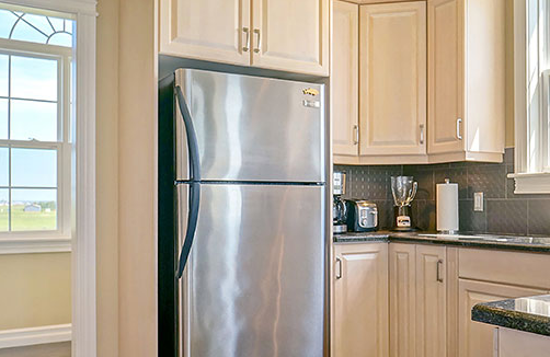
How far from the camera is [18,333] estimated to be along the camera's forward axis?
4.79 metres

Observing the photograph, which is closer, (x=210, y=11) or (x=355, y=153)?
(x=210, y=11)

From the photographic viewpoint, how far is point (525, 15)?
3335 mm

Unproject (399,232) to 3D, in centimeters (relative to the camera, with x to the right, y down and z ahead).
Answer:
(76, 33, 368)

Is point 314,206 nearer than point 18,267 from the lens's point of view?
Yes

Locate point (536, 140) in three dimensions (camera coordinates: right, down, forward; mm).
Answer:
(1458, -213, 3298)

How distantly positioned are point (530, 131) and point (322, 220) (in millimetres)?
1303

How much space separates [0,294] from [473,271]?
360 centimetres

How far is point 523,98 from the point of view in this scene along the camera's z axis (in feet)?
10.9

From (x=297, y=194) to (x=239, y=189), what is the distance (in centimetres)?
31

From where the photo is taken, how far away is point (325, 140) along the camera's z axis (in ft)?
10.3

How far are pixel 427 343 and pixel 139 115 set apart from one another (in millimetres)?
1845

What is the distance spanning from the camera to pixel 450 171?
3.75 metres

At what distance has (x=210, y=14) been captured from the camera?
9.58 feet

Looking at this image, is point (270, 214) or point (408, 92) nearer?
point (270, 214)

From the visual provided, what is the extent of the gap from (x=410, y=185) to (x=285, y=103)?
134 centimetres

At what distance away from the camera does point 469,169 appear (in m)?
3.62

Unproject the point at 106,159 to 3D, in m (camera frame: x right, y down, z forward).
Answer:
(-0.88, -0.10, 3.31)

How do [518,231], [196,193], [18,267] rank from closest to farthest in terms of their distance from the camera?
[196,193], [518,231], [18,267]

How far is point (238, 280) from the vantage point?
2.79 meters

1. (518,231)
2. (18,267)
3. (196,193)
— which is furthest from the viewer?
(18,267)

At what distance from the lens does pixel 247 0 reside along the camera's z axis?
3.00m

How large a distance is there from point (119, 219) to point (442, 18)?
2107 mm
